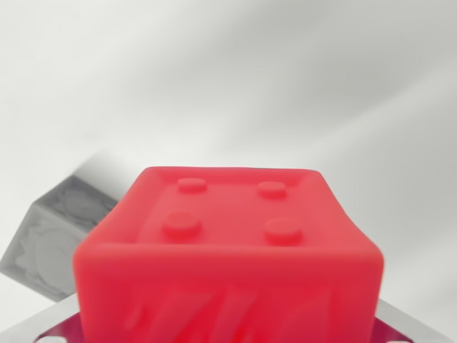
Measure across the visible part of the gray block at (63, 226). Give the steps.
Physical size ≈ 7.5 cm
Opposite edges: (31, 288), (87, 184)
Size in the image = √((87 - 31)² + (288 - 184)²) = 118 px
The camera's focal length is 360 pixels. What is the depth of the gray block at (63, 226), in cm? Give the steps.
Distance from the camera = focal length · physical size / size in the image = 360 · 7.5 / 118 = 22.9 cm
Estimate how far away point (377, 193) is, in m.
0.27
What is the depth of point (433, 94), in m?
0.24
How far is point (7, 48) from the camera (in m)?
0.24
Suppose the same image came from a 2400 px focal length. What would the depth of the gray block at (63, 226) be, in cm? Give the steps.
Distance from the camera = focal length · physical size / size in the image = 2400 · 7.5 / 118 = 152.5 cm
